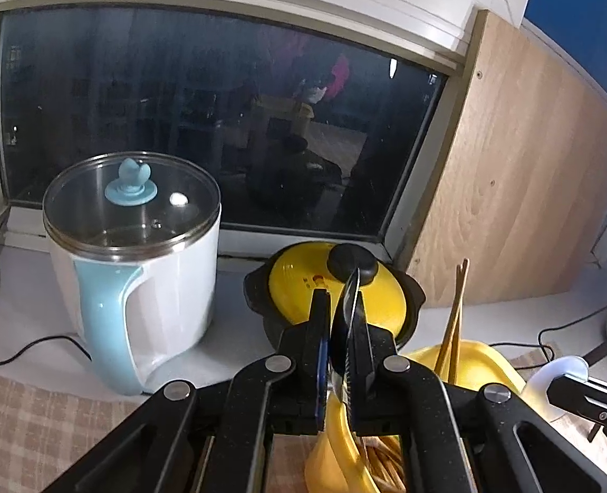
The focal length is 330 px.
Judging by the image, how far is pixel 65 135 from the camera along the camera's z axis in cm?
32.9

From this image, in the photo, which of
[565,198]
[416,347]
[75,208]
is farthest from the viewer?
[565,198]

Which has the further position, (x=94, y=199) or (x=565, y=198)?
(x=565, y=198)

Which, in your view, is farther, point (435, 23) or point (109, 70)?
point (109, 70)

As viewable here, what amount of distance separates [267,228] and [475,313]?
361 millimetres

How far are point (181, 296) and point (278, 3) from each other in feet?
0.95

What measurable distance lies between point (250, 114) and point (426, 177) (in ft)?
0.80

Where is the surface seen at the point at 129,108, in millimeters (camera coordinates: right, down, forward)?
(-218, -162, 334)

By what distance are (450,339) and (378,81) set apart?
1.068 feet

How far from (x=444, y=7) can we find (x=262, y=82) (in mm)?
232

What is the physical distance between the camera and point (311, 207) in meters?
0.48

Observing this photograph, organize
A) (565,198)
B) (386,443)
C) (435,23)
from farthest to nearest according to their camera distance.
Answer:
(565,198)
(435,23)
(386,443)

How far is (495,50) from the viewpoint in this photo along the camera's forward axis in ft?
0.90

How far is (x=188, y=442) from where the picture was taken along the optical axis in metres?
0.06

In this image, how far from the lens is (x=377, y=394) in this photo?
7.2 cm

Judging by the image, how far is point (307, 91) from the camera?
366 mm

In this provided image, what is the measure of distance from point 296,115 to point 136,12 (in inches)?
9.53

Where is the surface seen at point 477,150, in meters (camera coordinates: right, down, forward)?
(0.208, -0.114, 0.339)

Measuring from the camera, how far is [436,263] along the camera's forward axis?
415 millimetres

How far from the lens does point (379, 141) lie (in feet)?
1.40

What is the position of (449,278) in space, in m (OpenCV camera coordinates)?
(0.210, 0.049, 0.437)

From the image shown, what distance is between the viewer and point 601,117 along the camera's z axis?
353 millimetres
